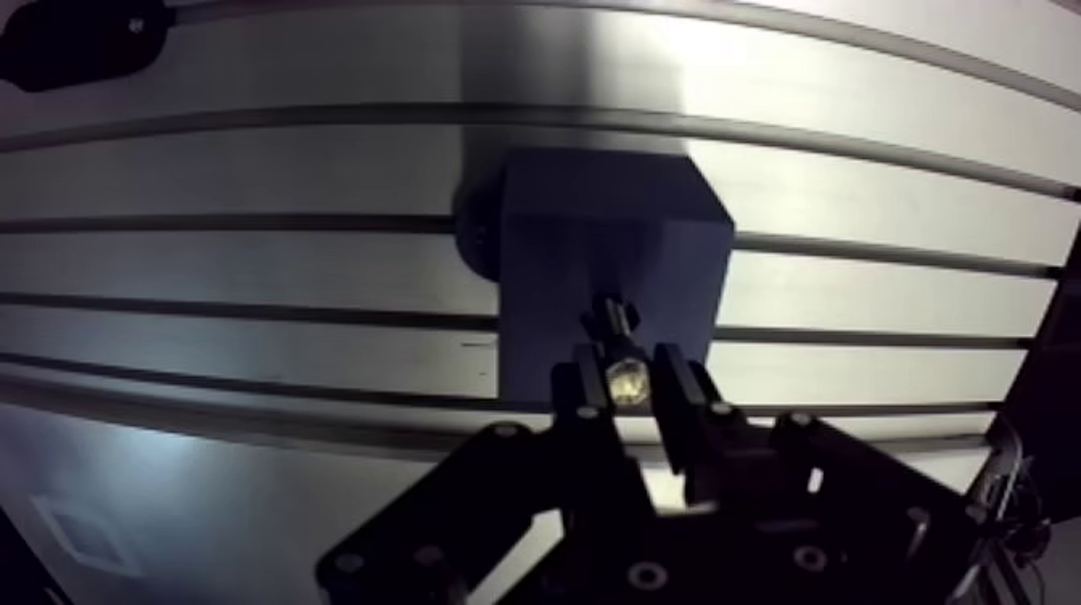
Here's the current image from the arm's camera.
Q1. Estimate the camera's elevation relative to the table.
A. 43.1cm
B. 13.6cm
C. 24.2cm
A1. C. 24.2cm

